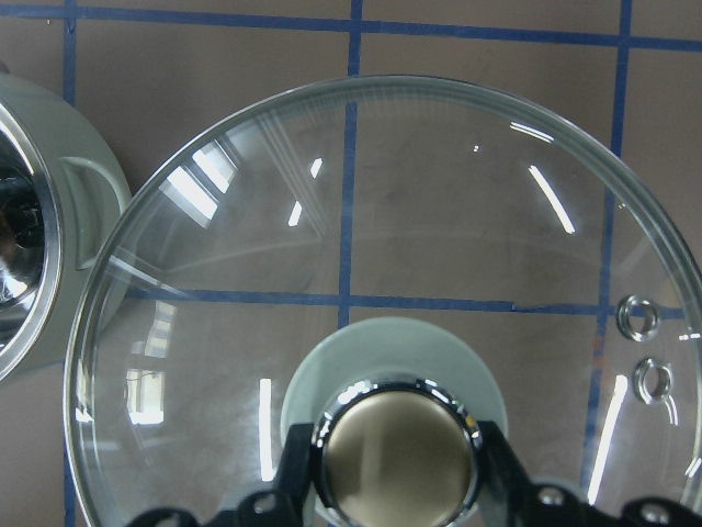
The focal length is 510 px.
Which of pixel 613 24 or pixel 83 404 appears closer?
pixel 83 404

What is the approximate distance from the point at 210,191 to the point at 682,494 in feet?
0.760

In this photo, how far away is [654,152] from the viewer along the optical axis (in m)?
0.448

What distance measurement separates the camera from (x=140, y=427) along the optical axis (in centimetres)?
22.3

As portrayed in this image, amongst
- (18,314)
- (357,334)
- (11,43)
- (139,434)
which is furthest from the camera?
(11,43)

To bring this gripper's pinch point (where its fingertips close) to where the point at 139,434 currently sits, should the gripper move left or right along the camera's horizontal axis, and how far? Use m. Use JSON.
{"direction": "left", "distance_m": 0.106}

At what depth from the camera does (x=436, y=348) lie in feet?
0.537

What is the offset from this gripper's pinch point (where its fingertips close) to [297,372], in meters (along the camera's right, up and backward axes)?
(-0.030, 0.024, -0.002)

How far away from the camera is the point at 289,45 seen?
16.93 inches

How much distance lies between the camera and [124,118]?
43.2cm

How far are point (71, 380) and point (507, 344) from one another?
36.0 centimetres

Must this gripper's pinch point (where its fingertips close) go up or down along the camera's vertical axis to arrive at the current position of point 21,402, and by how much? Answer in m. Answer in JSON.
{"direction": "down", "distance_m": 0.068}

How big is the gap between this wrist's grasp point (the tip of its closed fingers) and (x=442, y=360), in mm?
32

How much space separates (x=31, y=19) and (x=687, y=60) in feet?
1.848

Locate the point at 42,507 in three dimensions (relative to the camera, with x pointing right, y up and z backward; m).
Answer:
(-0.290, -0.228, -0.462)

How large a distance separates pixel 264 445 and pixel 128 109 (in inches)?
12.41

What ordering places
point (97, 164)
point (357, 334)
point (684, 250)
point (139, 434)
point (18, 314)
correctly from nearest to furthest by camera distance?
point (357, 334) → point (684, 250) → point (139, 434) → point (97, 164) → point (18, 314)

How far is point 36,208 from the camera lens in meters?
0.395

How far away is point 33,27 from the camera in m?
0.422

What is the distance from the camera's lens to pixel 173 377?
0.802 feet

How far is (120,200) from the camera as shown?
35.4 cm

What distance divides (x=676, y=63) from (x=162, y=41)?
0.443 meters

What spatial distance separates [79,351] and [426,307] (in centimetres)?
30.3

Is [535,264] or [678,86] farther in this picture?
[678,86]

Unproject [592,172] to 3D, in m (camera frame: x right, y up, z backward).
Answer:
(0.097, 0.036, -0.210)

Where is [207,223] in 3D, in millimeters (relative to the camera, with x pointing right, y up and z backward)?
(-69, 17, -234)

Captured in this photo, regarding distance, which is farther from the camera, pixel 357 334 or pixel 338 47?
pixel 338 47
